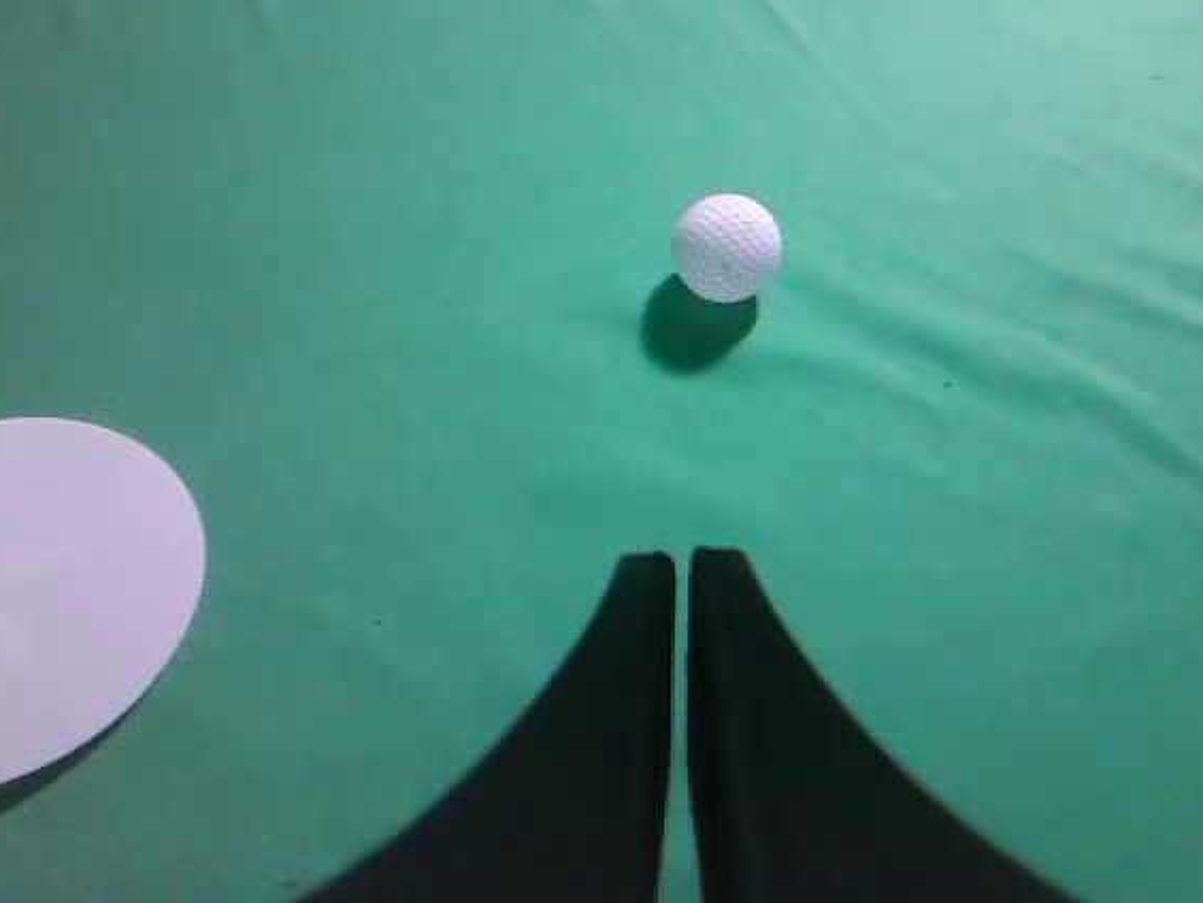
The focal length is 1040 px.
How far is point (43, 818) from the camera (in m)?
0.28
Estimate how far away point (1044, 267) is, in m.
0.41
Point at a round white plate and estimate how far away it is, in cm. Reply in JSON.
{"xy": [96, 529], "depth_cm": 32.7}
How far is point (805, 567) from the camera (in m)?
0.34
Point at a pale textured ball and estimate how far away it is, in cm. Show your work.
Position in the image: (729, 243)
Opposite edges: (729, 194), (729, 301)
Span in the image = 301 − 194 = 107 px
True span ≈ 3.8 cm
Distance from the camera = focal length × true span ÷ span in the image = 1040 × 3.8 ÷ 107 = 36.9 cm
